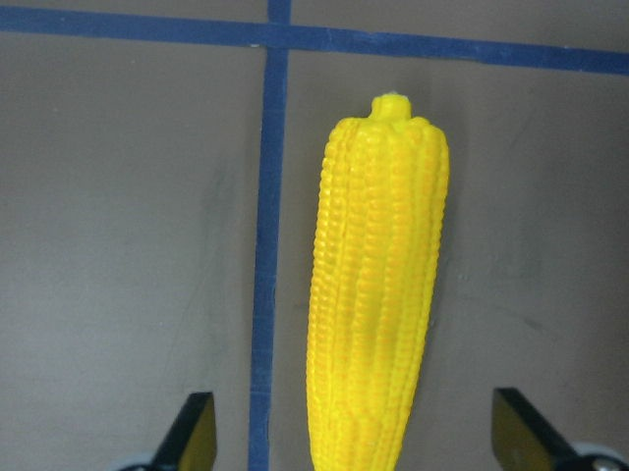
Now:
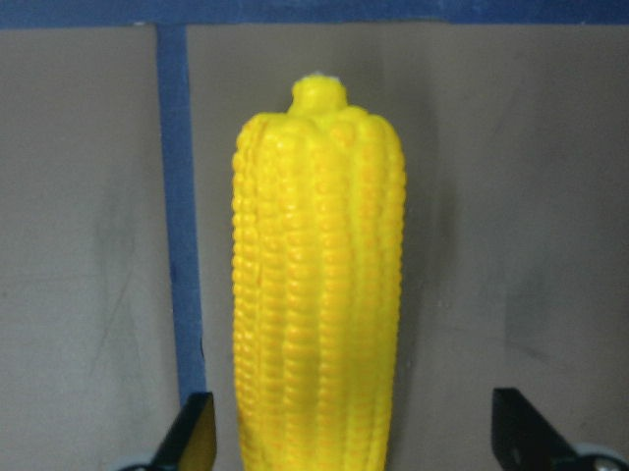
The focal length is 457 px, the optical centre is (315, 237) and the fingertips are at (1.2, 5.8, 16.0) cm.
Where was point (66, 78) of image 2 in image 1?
[194, 81]
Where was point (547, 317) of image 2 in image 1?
[542, 294]
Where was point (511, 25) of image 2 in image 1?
[528, 67]
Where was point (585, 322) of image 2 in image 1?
[571, 300]
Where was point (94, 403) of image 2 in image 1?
[185, 335]
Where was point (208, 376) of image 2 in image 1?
[276, 321]
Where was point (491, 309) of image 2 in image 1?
[499, 284]
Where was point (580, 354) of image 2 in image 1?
[566, 326]
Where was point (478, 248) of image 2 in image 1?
[492, 235]
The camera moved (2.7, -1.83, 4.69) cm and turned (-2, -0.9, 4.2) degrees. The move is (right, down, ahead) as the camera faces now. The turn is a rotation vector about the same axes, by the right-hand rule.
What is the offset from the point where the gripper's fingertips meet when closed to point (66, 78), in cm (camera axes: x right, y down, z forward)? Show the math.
In image 1: (194, 81)
Lens distortion: small
Without the rotation = (194, 81) rotated by (2, 0.9, -4.2) degrees = (188, 73)
Parallax in x = 188 - 66 = 122 px
Pixels from centre = 188 - 315 = -127 px
Depth = (focal length * move right - pixels from centre * move ahead) / parallax = (457 * 2.7 - (-127) * 4.69) / 122 = (1233.9 - (-595.63)) / 122 = 1829.53 / 122 = 15.0 cm
Right of the camera = (x - centre x) * depth / focal length = (66 - 315) * 15.0 / 457 = -8.2 cm
Down from the camera = (y - centre y) * depth / focal length = (78 - 237) * 15.0 / 457 = -5.2 cm
Offset = (right, down, depth) - fingertips = (-8.2, -5.2, 15.0) - (1.2, 5.8, 16.0) = (-9.4, -11.0, -1.0) cm
Between the fingers? no
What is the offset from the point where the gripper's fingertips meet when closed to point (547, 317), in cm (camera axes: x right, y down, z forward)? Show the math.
In image 1: (542, 294)
Lens distortion: small
Without the rotation = (542, 294) rotated by (2, 0.9, -4.2) degrees = (553, 261)
Parallax in y = 261 - 317 = -56 px
Pixels from centre = 261 - 237 = 24 px
Depth = (focal length * move down - pixels from centre * move ahead) / parallax = (457 * (-1.83) - 24 * 4.69) / (-56) = (-836.31 - 112.56) / (-56) = -948.87 / (-56) = 16.9 cm
Right of the camera = (x - centre x) * depth / focal length = (547 - 315) * 16.9 / 457 = 8.6 cm
Down from the camera = (y - centre y) * depth / focal length = (317 - 237) * 16.9 / 457 = 3.0 cm
Offset = (right, down, depth) - fingertips = (8.6, 3.0, 16.9) - (1.2, 5.8, 16.0) = (7.4, -2.8, 0.9) cm
Between the fingers? no
